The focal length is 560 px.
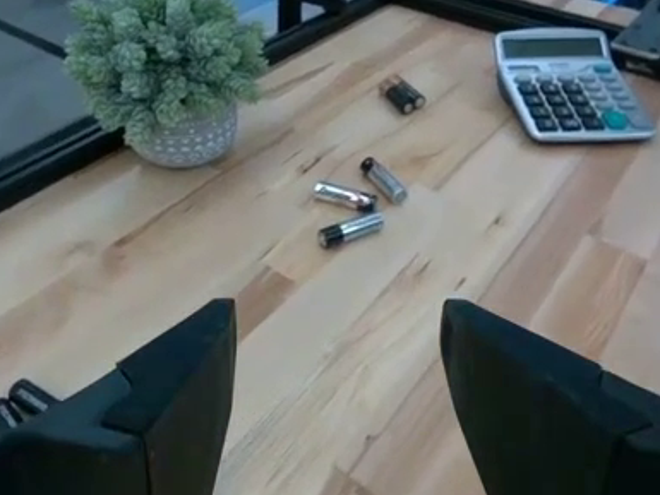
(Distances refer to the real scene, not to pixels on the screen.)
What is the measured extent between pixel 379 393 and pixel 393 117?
30.7 centimetres

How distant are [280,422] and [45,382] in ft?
0.462

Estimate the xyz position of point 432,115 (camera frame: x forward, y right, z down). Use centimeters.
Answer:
(55.2, 10.0, -13.0)

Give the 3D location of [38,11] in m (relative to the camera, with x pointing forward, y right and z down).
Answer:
(2.949, -1.633, -1.325)

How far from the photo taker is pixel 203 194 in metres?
0.447

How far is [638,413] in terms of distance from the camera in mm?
66

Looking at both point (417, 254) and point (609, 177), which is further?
point (609, 177)

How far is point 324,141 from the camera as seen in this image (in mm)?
511

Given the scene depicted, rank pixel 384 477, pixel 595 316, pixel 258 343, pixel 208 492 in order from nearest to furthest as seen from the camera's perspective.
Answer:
pixel 208 492 < pixel 384 477 < pixel 258 343 < pixel 595 316

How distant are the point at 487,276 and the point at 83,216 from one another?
307mm

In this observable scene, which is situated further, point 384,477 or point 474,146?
point 474,146

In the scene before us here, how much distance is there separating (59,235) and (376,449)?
278 millimetres

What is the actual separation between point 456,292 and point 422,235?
0.058 metres

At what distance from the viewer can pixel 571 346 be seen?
35.9cm

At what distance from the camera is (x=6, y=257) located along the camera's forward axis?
38.5cm

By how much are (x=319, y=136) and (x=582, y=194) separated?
9.02 inches

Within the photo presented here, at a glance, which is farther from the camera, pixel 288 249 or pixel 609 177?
pixel 609 177

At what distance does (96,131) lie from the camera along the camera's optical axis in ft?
1.561

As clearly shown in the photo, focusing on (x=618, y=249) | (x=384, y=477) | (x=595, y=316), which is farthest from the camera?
(x=618, y=249)

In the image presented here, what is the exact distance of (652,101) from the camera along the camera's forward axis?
59.0cm

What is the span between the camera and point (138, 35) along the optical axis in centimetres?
37.9

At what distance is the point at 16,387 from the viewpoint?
298 millimetres

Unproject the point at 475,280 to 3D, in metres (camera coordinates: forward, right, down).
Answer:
(0.396, 0.100, 0.023)
